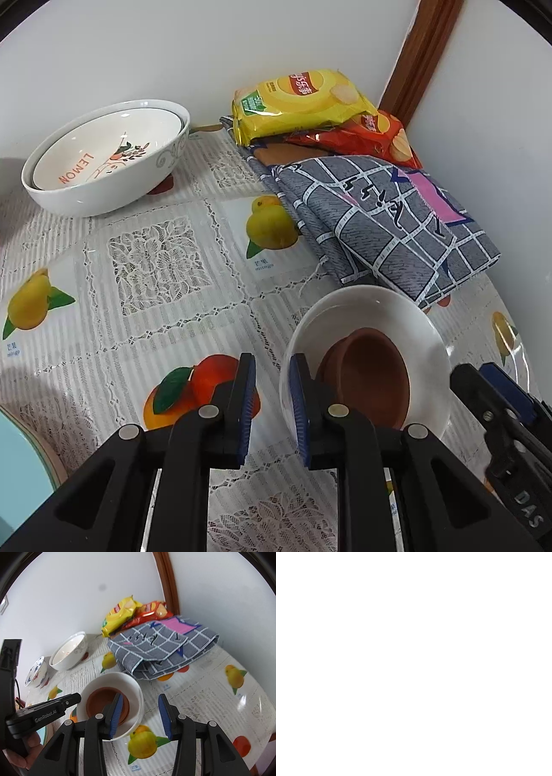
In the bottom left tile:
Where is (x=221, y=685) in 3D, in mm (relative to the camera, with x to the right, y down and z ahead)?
(170, 34, 175)

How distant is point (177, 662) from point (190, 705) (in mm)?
95

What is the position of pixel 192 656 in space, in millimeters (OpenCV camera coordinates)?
(116, -30, 218)

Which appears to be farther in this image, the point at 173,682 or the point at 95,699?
the point at 173,682

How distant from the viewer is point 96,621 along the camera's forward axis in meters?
0.420

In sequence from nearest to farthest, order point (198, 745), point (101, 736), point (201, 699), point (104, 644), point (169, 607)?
point (101, 736), point (198, 745), point (201, 699), point (104, 644), point (169, 607)

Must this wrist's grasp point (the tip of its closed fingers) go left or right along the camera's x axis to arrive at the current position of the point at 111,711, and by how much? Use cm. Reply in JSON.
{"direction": "left", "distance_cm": 2.5}

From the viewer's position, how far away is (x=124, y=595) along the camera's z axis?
39.4cm

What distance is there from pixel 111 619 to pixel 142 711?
0.337 meters

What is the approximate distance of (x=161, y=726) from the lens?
162 mm

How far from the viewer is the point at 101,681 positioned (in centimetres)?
19.3

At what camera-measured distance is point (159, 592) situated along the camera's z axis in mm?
438

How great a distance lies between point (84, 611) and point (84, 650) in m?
0.196

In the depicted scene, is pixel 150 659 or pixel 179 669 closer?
pixel 150 659

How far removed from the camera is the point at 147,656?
0.209m

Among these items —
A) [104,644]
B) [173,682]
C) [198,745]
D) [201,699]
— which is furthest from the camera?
[104,644]

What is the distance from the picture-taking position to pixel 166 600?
0.465 m

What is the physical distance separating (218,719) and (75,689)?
0.361 m

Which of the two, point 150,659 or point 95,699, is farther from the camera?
point 150,659

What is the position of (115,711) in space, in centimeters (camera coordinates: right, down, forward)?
(-2.1, 3.7, 8.5)

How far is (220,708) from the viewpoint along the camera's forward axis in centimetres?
14.7

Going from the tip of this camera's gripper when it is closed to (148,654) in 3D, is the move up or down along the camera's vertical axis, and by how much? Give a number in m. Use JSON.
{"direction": "up", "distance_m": 0.069}

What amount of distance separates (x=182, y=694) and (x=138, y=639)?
0.179 meters

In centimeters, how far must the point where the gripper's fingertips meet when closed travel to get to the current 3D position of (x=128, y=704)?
4.7

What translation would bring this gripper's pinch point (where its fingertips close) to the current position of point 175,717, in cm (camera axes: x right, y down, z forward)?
(2.8, 0.2, -5.3)

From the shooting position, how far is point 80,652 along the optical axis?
31.5 cm

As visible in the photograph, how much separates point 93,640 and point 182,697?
422mm
